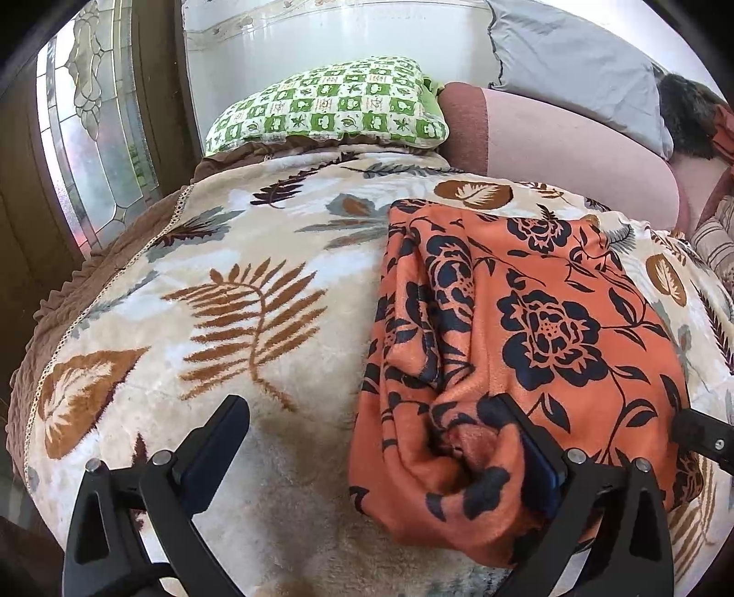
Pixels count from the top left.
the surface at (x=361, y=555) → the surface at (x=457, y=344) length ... 0.10 meters
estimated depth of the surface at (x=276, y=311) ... 0.20 meters
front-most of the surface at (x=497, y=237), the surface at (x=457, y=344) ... the surface at (x=457, y=344)
